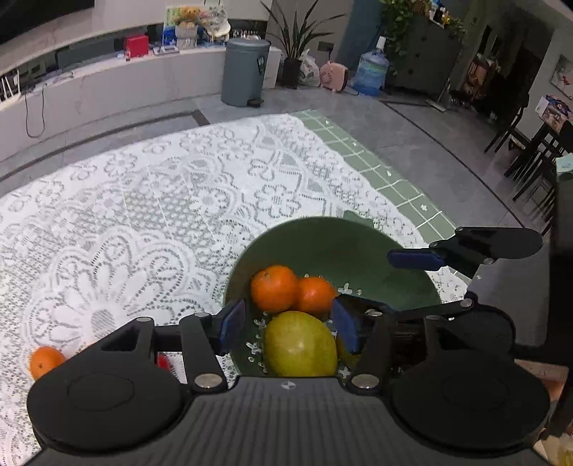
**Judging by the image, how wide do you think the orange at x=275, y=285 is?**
About 1.6 inches.

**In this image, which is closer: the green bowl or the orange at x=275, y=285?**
The orange is the nearer one.

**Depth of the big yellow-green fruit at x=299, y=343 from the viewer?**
The camera is 7.7 inches from the big yellow-green fruit at x=299, y=343.

